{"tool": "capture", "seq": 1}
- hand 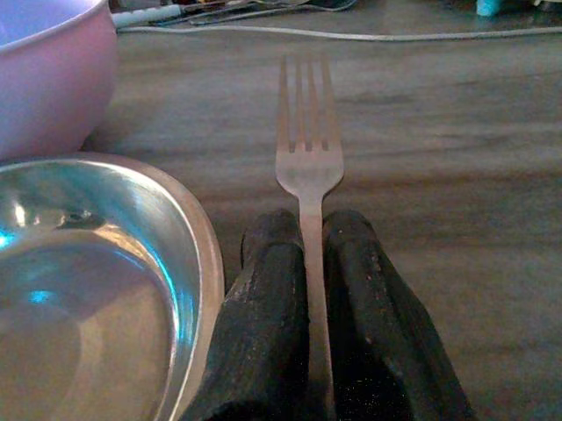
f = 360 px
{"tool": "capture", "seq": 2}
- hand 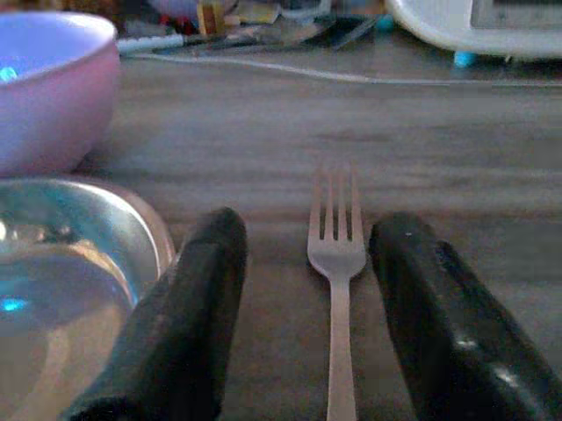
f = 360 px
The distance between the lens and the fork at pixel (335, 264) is 12.4 centimetres.
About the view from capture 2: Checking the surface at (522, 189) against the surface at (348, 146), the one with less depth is the surface at (522, 189).
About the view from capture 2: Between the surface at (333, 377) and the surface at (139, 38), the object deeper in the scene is the surface at (139, 38).
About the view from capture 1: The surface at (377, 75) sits 21.0 centimetres from the camera.
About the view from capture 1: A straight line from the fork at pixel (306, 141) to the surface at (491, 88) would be 11.9 centimetres long.
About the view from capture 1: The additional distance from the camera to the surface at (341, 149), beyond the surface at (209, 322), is 5.9 centimetres.
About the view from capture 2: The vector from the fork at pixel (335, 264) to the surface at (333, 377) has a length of 4.1 centimetres.
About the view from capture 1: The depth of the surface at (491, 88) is 19.1 centimetres.
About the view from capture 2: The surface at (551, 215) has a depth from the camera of 14.6 centimetres.
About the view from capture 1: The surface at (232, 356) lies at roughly 5.6 centimetres from the camera.
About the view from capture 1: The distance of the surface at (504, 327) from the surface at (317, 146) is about 8.7 centimetres.
